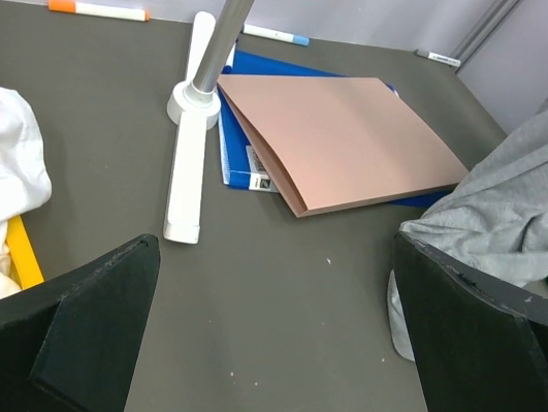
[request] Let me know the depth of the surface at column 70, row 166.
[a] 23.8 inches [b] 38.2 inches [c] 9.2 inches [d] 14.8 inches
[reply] [d] 14.8 inches
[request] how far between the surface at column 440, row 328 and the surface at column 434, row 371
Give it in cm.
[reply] 1.4 centimetres.
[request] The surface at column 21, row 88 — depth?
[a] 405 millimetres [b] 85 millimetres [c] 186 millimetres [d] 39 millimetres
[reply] [a] 405 millimetres
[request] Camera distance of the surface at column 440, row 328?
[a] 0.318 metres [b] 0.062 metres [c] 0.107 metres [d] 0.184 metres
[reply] [c] 0.107 metres
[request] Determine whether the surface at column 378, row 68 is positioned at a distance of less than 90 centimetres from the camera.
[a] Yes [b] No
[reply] [a] Yes
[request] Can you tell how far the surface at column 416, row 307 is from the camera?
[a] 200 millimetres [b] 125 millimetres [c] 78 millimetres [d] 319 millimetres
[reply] [b] 125 millimetres
